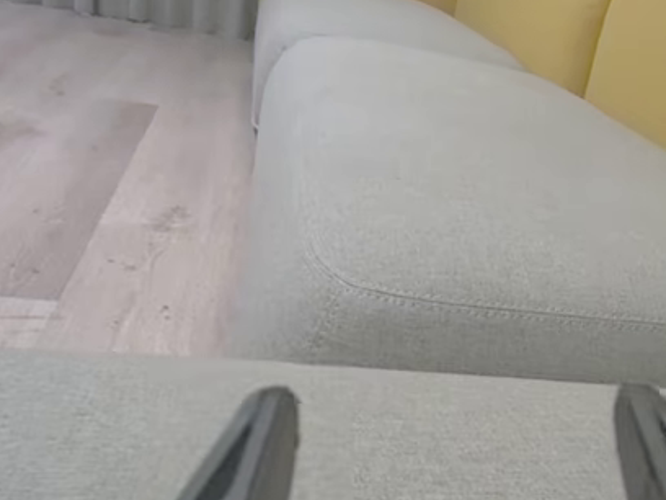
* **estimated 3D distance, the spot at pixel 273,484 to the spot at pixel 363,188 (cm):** 60.2
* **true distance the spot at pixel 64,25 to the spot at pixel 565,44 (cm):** 206.9
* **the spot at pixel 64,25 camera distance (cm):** 310.9
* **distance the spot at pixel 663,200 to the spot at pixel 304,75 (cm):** 58.8
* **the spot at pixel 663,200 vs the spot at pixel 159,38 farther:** spot at pixel 159,38
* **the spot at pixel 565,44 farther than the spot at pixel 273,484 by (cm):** 156.3
